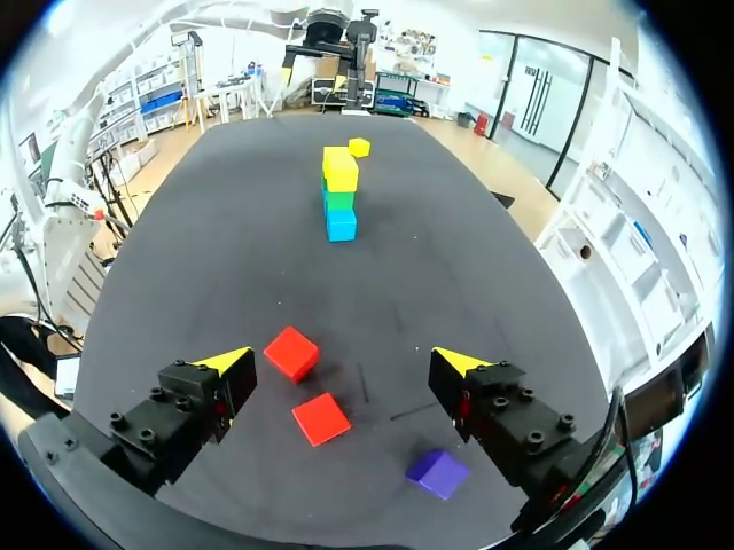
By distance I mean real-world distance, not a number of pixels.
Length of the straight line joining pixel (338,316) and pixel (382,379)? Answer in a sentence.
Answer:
A straight line from pixel (338,316) to pixel (382,379) would be 7.2 centimeters long.
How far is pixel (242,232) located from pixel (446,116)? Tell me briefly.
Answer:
As the crow flies, pixel (242,232) to pixel (446,116) is 516.6 centimeters.
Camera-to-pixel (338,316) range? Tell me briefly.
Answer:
The camera sees pixel (338,316) at a depth of 22.4 centimeters.
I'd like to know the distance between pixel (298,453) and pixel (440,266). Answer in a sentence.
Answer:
The actual distance between pixel (298,453) and pixel (440,266) is close to 24.7 centimeters.
